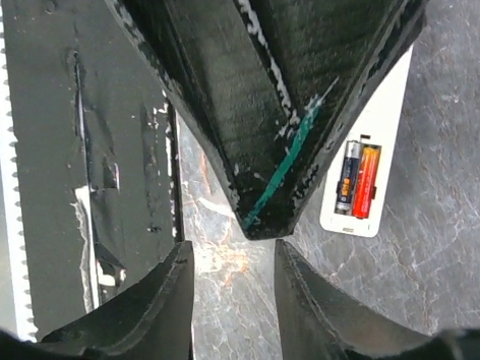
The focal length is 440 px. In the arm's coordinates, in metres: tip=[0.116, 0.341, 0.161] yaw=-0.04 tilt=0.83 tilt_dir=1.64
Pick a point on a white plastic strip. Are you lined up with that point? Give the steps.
White plastic strip: pixel (4, 146)
Spot straight below the gripper: (262, 211)
Error right in the picture: about -0.185 m
Error up in the picture: about 0.047 m
Picture right, in the arm's axes = (cos(yaw), sin(yaw)) = (cos(-0.04), sin(-0.04)) = (0.999, -0.040)
Picture up, in the arm's axes = (-sin(yaw), cos(yaw)) = (0.040, 0.999)
Move = error right * picture right + error up * picture up = -0.185 * (0.999, -0.040) + 0.047 * (0.040, 0.999) = (-0.183, 0.054) m
Goal = tip + move = (0.116, 0.341) + (-0.183, 0.054) = (-0.067, 0.395) m
Distance to move = sqrt((-0.183)^2 + 0.054^2) = 0.191 m
Lined up (within 0.02 m)? 0.191 >= 0.02, so no
